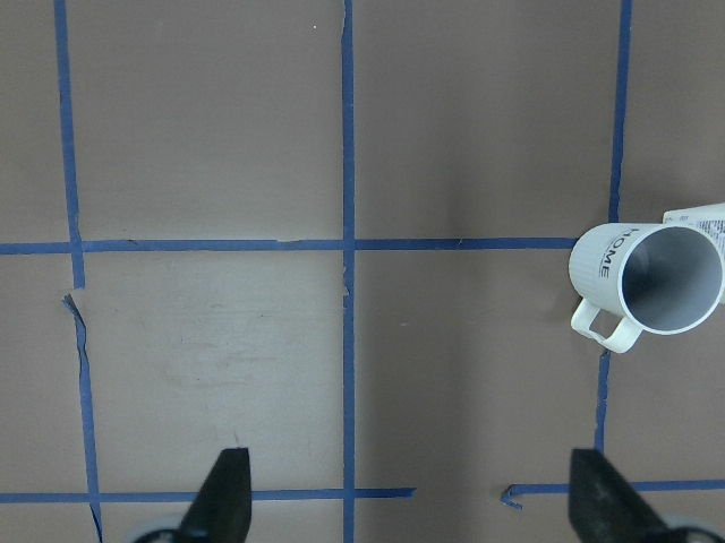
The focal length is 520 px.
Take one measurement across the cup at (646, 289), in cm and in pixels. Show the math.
Physical span ≈ 8.0 cm
Endpoints: (646, 224), (646, 330)
Span in pixels = 330 - 224 = 106 px
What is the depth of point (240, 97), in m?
0.447
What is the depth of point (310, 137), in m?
0.453
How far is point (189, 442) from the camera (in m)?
0.487
